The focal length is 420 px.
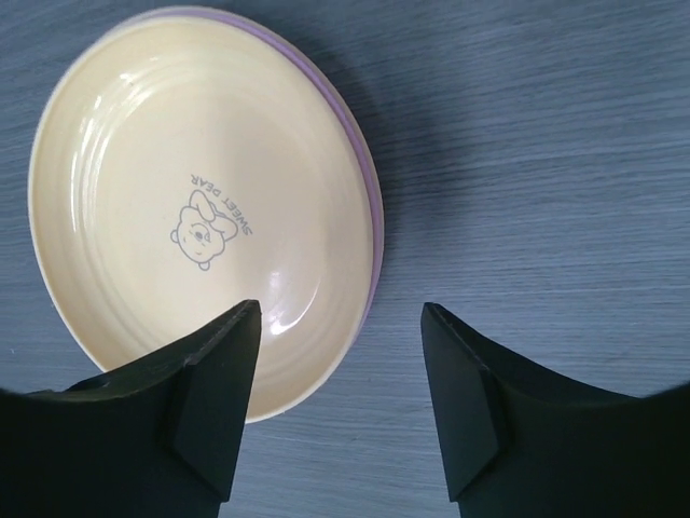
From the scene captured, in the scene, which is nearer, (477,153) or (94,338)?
(477,153)

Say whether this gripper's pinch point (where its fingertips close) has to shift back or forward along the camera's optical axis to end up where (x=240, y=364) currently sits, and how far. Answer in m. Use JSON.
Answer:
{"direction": "back", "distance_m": 0.025}

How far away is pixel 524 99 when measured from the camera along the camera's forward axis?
0.180 meters

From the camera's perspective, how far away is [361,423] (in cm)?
26.4

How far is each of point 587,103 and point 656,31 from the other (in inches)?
1.25

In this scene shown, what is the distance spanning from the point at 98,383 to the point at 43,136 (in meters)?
0.202

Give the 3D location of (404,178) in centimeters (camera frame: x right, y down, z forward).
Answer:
(2.8, -3.9, 20.7)

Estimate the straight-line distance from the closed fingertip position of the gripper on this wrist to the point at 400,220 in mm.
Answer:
80

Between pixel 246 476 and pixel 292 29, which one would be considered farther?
pixel 246 476

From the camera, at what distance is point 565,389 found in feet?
0.238

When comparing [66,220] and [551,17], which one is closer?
[551,17]

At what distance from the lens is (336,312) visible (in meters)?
0.209

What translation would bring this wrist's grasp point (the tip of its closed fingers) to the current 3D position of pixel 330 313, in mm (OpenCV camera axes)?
(-5, 10, 64)

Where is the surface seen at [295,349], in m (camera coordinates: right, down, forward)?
(-0.027, 0.049, 0.228)

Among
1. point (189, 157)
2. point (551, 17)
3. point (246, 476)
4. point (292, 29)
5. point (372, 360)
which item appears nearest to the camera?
point (551, 17)

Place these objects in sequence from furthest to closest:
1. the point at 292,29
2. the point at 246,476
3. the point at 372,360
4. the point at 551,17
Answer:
the point at 246,476 > the point at 372,360 > the point at 292,29 > the point at 551,17

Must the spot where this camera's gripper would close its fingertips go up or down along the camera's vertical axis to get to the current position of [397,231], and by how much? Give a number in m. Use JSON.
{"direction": "up", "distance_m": 0.032}

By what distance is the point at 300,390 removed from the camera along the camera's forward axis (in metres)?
0.204

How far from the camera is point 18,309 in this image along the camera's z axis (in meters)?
0.332

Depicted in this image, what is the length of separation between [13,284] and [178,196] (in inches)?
7.71

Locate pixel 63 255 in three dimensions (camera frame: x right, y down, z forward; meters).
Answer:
(-0.165, -0.002, 0.244)

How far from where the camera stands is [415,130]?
0.198 metres

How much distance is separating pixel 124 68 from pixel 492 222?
19.5 centimetres

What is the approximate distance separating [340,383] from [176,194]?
5.77 inches

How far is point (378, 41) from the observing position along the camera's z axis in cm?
19.0

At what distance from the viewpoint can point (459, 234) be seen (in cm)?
20.7

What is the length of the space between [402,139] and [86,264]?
0.656ft
